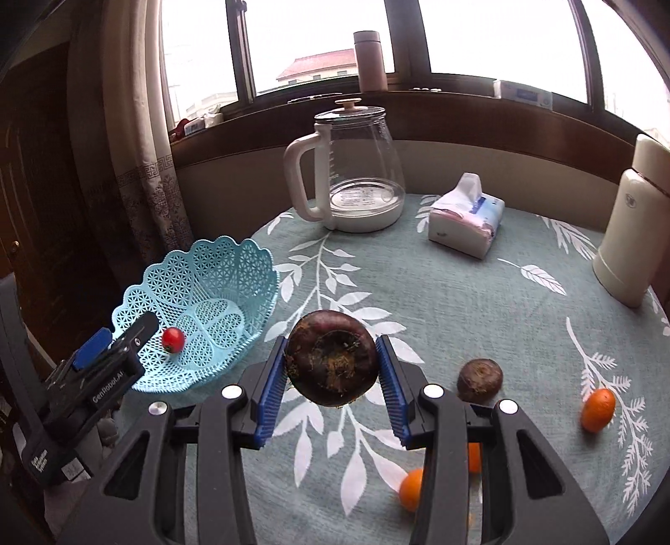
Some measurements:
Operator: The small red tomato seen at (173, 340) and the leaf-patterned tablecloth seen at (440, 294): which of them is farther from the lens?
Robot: The leaf-patterned tablecloth
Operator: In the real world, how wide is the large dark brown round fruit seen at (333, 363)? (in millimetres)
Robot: 41 mm
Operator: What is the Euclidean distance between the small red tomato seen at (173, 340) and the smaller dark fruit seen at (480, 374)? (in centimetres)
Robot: 29.6 cm
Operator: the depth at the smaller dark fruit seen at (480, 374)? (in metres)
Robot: 0.173 m
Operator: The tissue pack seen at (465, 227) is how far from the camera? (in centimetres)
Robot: 30.7 cm
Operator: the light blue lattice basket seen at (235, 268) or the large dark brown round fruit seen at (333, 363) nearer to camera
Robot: The large dark brown round fruit
